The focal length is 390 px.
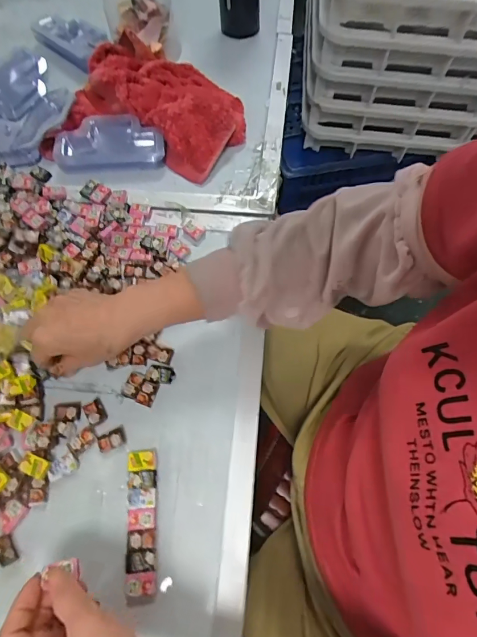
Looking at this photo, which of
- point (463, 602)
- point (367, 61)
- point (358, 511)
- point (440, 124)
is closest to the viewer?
point (463, 602)

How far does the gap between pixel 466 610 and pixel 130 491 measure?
0.911 feet

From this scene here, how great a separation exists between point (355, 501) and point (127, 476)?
20.9 centimetres

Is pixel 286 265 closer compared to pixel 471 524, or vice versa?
pixel 471 524

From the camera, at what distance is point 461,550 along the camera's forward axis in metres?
0.194

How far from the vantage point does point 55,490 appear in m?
0.374

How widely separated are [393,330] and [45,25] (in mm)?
677

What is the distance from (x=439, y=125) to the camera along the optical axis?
73.1cm

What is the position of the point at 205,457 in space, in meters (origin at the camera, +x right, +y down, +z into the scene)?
(-0.032, 0.136, 0.386)

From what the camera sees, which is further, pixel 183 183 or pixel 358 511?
pixel 183 183

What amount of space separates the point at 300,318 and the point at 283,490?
271mm

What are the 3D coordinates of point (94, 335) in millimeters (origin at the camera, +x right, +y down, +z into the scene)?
(-127, 15, 347)

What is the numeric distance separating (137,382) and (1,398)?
133 mm

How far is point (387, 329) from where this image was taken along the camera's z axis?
487 millimetres

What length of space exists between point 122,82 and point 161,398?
41.5 cm

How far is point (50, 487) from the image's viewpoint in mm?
374

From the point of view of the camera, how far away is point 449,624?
0.197 m

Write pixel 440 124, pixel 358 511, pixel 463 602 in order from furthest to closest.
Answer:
pixel 440 124
pixel 358 511
pixel 463 602

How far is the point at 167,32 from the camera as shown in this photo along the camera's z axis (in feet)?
1.951

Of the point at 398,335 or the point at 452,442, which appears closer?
the point at 452,442

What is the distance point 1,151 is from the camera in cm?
53.6

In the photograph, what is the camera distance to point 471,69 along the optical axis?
0.639 metres

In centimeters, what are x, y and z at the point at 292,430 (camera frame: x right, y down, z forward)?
(7.2, 14.9, 52.3)
